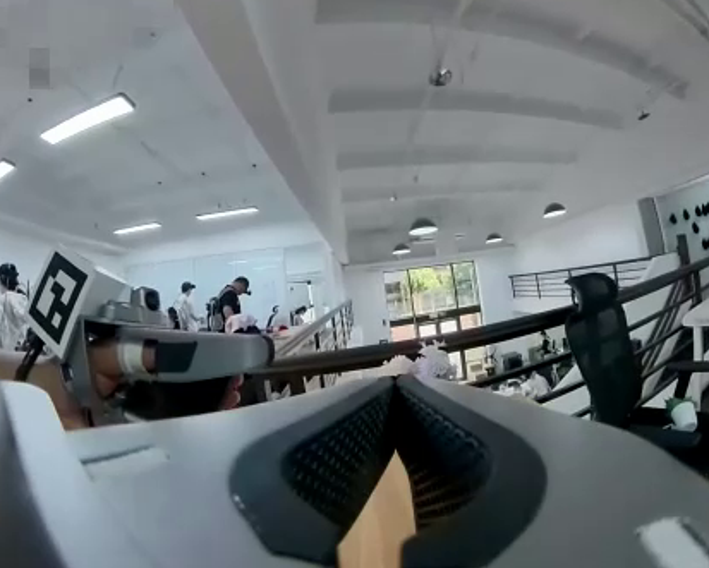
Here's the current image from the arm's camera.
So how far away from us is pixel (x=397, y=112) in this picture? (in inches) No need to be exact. 130 inches
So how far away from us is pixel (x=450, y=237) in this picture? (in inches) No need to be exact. 292 inches
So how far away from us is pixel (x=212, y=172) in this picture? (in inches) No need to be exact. 185 inches
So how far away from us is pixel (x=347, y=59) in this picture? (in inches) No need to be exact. 92 inches
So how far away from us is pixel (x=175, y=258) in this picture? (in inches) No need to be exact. 225 inches
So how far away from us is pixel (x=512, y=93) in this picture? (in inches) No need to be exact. 109 inches
